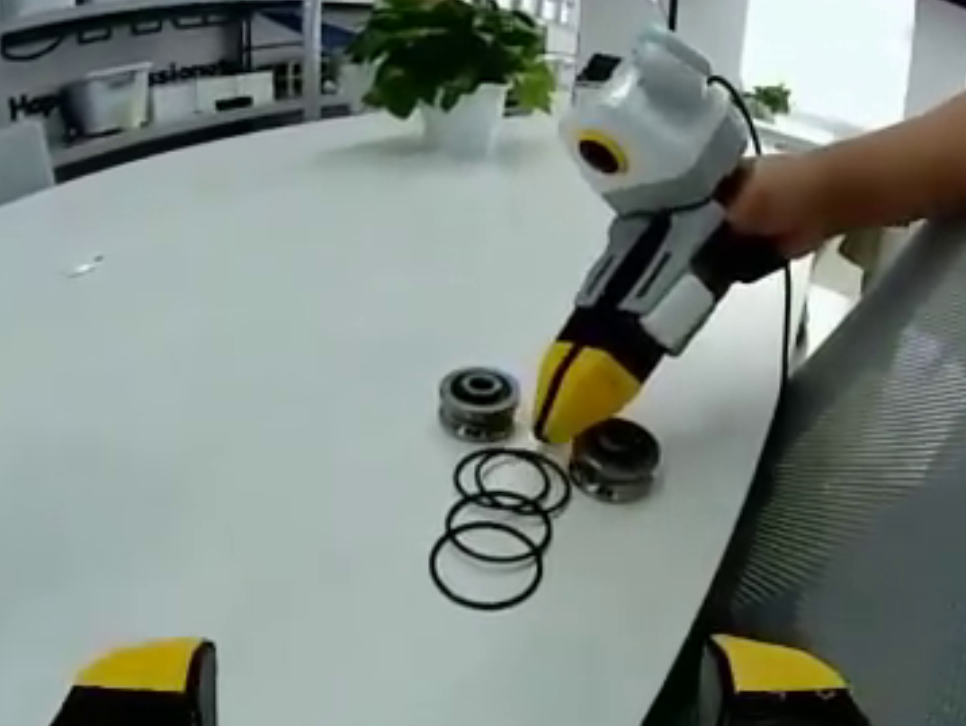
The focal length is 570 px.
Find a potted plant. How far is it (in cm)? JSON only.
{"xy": [443, 58], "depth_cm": 80.4}
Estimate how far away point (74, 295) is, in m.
0.409
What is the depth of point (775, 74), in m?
4.278
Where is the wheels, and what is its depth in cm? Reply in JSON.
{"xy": [481, 403], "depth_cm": 27.9}
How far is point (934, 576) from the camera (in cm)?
14.7
